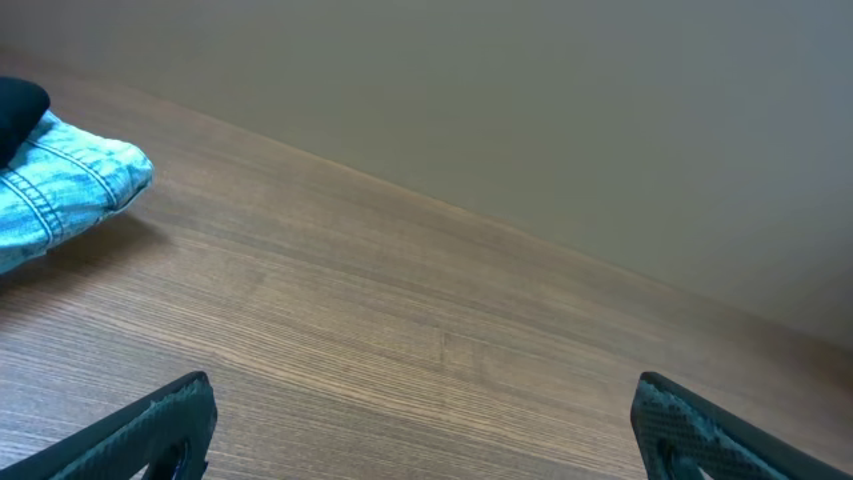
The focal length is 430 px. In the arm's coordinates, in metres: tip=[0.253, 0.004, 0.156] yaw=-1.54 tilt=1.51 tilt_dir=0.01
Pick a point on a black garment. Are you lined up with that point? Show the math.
Black garment: pixel (24, 100)
Going straight down, the gripper lands: below the image
Gap right in the image ≈ -0.252 m
Gap up in the image ≈ 0.223 m
Image right, in the arm's axes = (cos(yaw), sin(yaw)) = (cos(-1.54), sin(-1.54)) = (0.031, -1.000)
Image up, in the arm's axes = (-sin(yaw), cos(yaw)) = (1.000, 0.031)
Move = gap right × image right + gap up × image up = -0.252 × (0.031, -1.000) + 0.223 × (1.000, 0.031) = (0.215, 0.259) m
New position = tip + move = (0.253, 0.004) + (0.215, 0.259) = (0.468, 0.263) m
Length of the move = √(0.215² + 0.259²) = 0.337 m
Lined up (within 0.02 m)? 0.337 ≥ 0.02, so no
